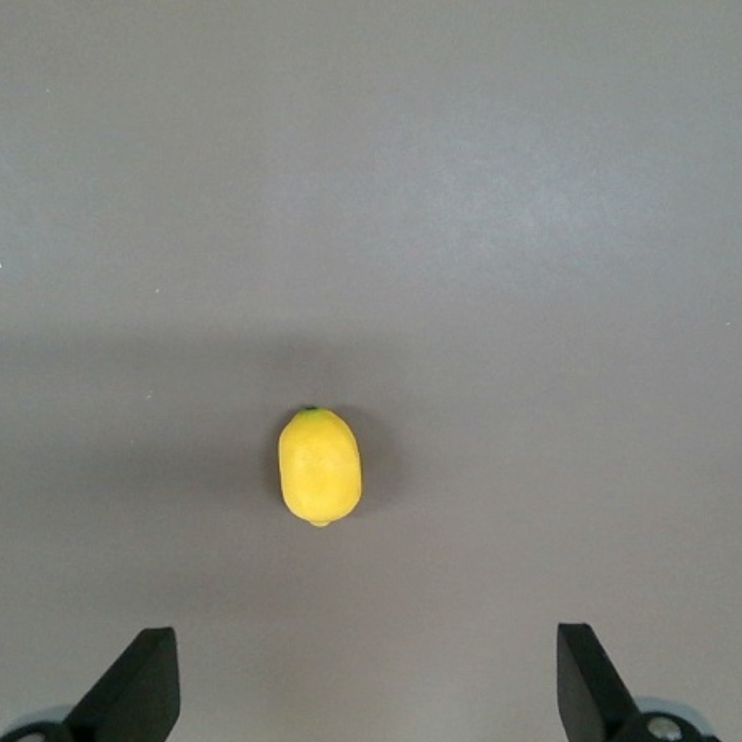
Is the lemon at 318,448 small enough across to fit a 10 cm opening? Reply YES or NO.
YES
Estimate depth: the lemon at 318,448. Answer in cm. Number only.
46.6
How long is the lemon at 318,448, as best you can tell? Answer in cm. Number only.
8.9
